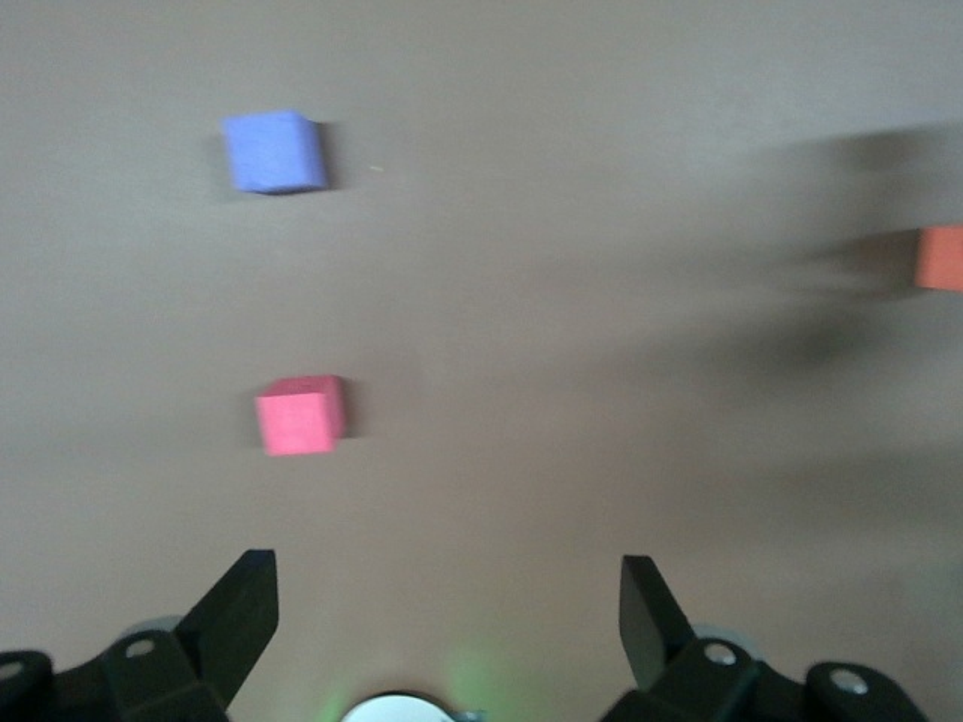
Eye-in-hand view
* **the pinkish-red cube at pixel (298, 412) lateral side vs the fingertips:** left
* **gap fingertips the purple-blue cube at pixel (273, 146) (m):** 0.437
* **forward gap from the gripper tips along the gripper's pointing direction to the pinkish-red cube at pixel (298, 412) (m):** 0.380
